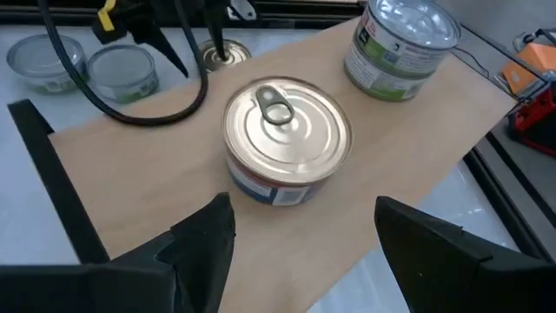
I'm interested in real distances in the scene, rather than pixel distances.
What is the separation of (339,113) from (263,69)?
0.114m

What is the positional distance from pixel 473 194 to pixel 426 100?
0.210 m

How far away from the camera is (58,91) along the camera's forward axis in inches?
15.28

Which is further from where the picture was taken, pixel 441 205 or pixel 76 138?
pixel 441 205

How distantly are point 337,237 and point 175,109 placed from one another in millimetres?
161

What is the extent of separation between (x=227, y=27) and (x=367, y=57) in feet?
1.208

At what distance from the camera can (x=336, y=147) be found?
0.180 meters

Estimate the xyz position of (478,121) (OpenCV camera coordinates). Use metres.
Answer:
(0.200, -0.038, 0.284)

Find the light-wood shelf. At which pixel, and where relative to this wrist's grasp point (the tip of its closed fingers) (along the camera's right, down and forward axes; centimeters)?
(165, 182), offset (-9.3, -0.2, 8.6)

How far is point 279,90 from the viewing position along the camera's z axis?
194 mm

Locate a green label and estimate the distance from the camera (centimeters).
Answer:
(383, 59), 23.8 centimeters

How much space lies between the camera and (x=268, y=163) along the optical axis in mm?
166

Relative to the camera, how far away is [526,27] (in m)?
2.643

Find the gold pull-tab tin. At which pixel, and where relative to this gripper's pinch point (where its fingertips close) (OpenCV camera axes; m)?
(288, 138), offset (-0.007, -0.031, 0.067)

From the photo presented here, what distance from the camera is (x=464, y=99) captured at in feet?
0.981

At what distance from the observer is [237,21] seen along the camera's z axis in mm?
525

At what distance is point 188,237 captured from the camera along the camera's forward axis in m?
0.068

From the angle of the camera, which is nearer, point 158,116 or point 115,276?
point 115,276

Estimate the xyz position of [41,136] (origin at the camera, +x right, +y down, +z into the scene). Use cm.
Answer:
(-14.3, -1.3, 16.3)
